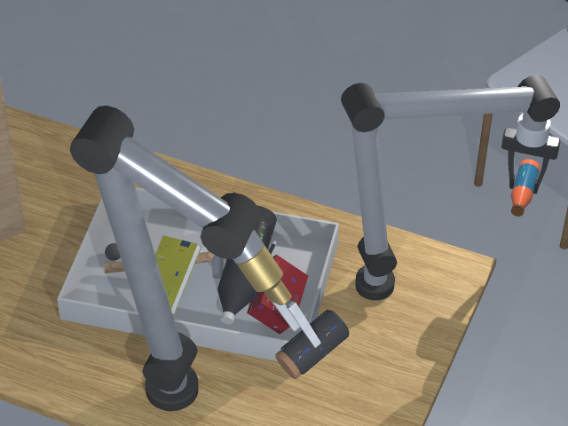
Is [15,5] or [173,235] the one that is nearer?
[173,235]

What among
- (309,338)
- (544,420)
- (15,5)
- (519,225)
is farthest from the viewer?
(15,5)

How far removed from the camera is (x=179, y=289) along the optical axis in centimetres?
365.3

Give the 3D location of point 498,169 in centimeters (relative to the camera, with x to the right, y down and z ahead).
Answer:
(73.1, -15.0, 526.1)

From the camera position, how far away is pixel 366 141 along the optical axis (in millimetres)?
3374

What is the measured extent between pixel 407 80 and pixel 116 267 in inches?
81.94

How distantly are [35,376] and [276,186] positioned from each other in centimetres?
175.6

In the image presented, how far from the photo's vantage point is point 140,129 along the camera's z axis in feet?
17.654

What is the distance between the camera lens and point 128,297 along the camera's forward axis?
3759mm

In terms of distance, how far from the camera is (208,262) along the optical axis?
3.840 m

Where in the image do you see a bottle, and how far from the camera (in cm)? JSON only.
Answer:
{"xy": [524, 185], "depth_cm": 367.4}

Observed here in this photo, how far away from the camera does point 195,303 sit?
147.60 inches

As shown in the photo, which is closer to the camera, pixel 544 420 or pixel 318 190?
pixel 544 420

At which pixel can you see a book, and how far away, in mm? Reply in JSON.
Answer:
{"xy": [176, 266], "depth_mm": 3684}

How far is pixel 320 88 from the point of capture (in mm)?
5535

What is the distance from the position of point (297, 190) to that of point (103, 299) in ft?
5.040

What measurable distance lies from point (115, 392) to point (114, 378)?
0.135ft

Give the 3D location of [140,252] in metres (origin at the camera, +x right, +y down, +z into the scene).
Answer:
(-0.298, 0.082, 3.211)

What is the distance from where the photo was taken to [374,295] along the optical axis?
12.283ft
